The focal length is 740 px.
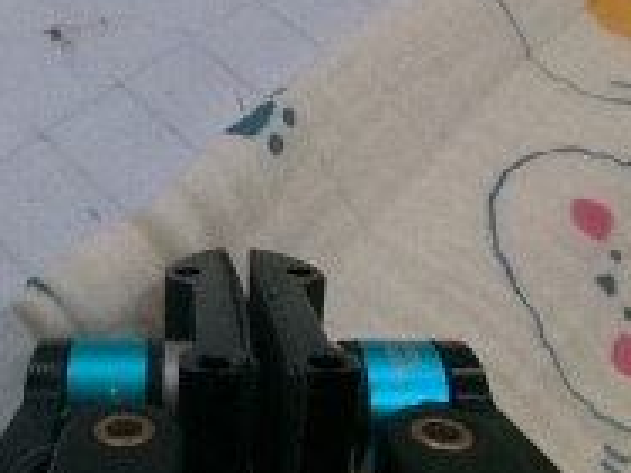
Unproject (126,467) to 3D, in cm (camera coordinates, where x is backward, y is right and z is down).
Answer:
(-6.0, -1.6, 2.0)

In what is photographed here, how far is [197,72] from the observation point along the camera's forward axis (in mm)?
147

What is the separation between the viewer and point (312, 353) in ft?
0.251

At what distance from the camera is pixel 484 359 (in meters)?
0.127

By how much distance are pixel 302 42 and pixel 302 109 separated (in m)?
0.023

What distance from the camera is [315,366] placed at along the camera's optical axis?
0.250ft

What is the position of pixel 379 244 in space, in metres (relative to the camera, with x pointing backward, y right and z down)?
(-0.131, 0.010, 0.002)

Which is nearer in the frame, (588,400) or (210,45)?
(588,400)

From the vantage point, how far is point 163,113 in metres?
0.139

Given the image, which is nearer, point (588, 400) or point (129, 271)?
point (129, 271)

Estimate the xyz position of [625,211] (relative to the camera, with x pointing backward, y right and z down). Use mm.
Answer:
(-155, 58, -4)

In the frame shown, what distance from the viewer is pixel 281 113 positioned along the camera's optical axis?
0.465 ft

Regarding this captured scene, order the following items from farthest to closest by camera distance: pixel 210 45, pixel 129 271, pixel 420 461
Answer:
pixel 210 45 → pixel 129 271 → pixel 420 461

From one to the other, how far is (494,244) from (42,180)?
82 mm

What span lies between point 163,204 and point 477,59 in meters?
0.081

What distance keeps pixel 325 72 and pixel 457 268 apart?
0.047 m

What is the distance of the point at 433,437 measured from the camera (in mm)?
71

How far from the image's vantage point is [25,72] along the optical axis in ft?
0.445

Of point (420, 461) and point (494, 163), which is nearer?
point (420, 461)

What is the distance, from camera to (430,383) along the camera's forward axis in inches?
3.11

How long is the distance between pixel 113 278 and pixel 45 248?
0.081 ft

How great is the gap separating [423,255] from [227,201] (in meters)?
0.038

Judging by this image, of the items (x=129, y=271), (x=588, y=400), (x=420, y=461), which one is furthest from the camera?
(x=588, y=400)
